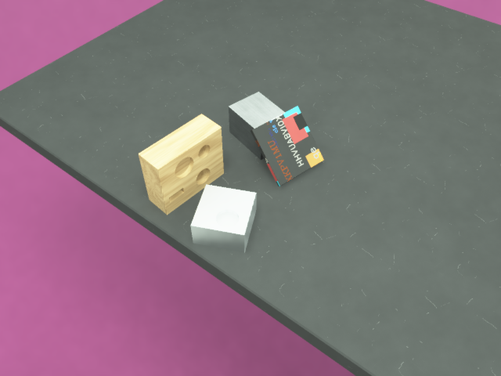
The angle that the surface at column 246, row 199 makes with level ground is 0°.
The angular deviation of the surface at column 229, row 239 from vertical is 0°.
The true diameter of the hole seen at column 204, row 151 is 2 centimetres.
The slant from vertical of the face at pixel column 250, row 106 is 90°.
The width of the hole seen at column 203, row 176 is 3 centimetres.
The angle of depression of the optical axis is 49°.
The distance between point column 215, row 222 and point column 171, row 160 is 10 centimetres.
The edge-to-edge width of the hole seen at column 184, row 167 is 3 centimetres.
